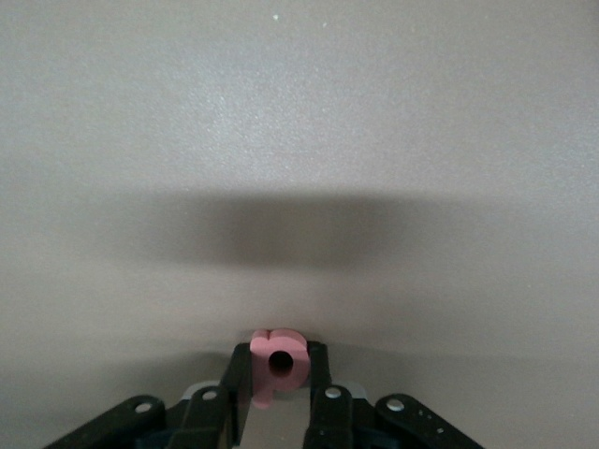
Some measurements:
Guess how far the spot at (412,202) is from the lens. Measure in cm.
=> roughly 14.9 centimetres
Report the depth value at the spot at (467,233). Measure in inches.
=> roughly 6.0 inches
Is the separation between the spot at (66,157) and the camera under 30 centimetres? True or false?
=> true
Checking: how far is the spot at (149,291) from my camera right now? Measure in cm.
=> roughly 15.2 centimetres
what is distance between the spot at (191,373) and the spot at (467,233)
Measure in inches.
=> roughly 5.2 inches
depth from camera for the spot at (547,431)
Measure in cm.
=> roughly 16.6 centimetres
